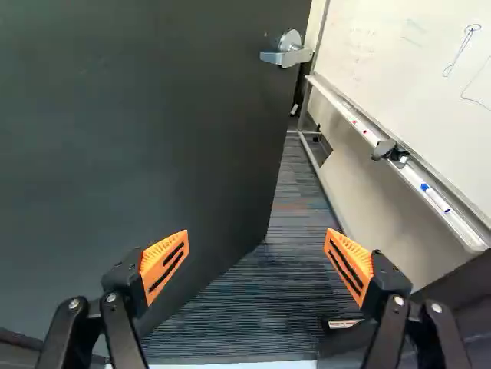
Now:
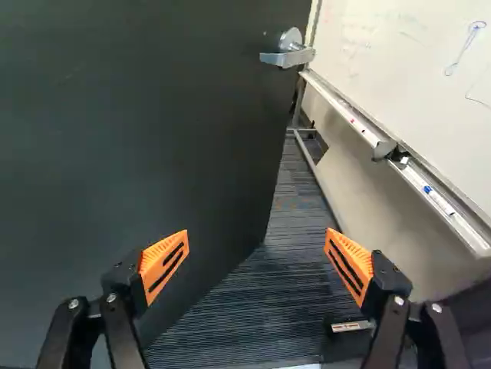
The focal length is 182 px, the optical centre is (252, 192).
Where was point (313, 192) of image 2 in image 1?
[316, 193]
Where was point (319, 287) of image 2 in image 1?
[318, 285]
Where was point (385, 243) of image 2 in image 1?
[384, 242]
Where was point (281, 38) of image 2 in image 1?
[281, 39]
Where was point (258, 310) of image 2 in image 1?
[256, 304]
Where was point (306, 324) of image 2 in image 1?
[303, 320]
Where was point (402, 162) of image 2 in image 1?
[401, 161]
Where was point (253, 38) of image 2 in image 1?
[255, 38]
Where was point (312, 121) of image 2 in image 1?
[318, 125]
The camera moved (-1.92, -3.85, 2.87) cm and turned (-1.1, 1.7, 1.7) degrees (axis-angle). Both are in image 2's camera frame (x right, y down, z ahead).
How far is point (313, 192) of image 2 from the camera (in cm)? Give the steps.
Match in image 1: (316, 193)
Lens distortion: small
With the camera's turn undone = (316, 193) rotated by (1.1, -1.7, -1.7) degrees = (310, 188)
Shift in y = 188 - 192 = -4 px, too small to triangulate
Depth by eye ≈ 153.2 cm
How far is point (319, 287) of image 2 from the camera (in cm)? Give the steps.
Match in image 1: (318, 285)
Lens distortion: small
With the camera's turn undone = (318, 285) rotated by (1.1, -1.7, -1.7) degrees = (314, 278)
Shift in y = 278 - 287 = -9 px, too small to triangulate
Depth by eye ≈ 101.7 cm
